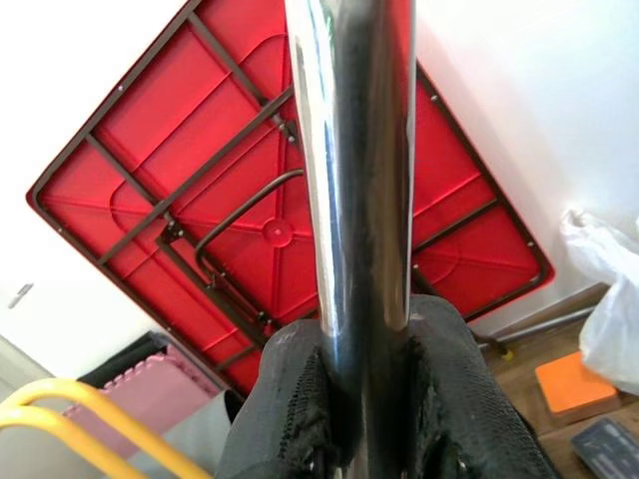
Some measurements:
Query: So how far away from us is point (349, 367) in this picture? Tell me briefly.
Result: Estimated at 0.070 meters.
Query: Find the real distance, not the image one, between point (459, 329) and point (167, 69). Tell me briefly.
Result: It's about 0.831 meters.
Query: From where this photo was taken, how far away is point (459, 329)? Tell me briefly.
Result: About 0.082 meters.
